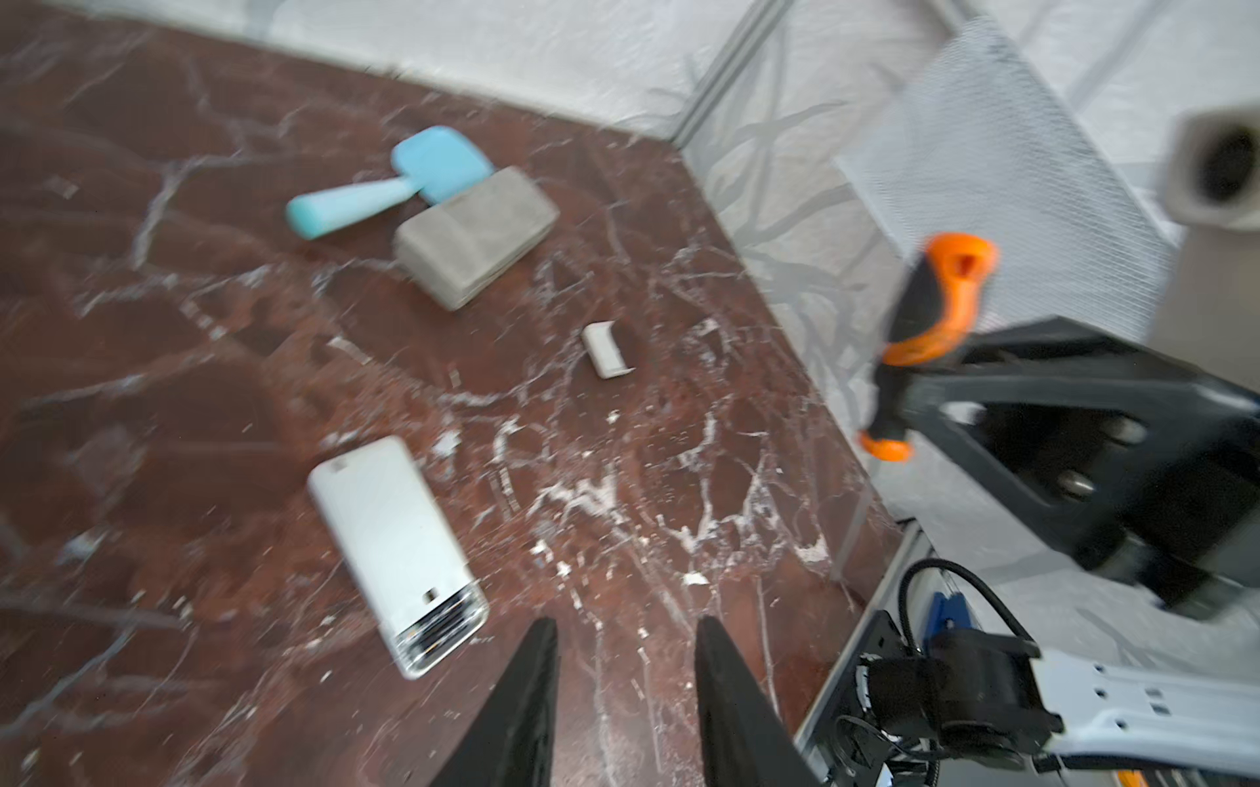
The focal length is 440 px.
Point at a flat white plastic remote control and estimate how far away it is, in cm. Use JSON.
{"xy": [389, 532], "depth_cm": 27.1}
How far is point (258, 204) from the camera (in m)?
0.32
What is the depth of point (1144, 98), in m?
0.46
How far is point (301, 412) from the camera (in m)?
0.28
